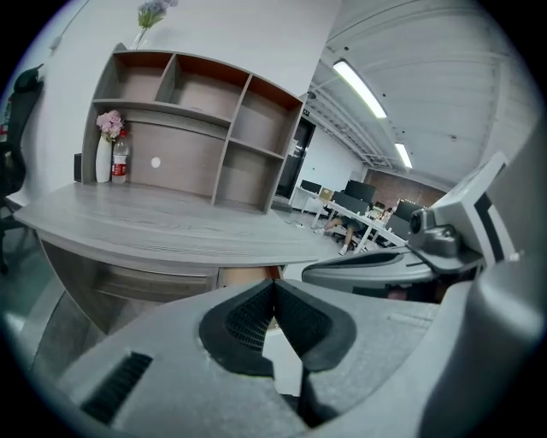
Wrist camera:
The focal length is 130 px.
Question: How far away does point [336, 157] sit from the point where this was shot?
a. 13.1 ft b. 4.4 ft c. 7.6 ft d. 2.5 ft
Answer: a.

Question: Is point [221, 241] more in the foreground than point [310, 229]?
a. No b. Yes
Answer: b.

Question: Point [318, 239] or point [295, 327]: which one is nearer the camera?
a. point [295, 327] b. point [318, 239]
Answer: a.

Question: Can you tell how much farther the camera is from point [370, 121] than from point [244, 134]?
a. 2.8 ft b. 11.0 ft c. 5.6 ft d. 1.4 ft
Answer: c.

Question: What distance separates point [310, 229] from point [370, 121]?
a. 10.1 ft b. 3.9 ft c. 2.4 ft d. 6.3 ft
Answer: a.

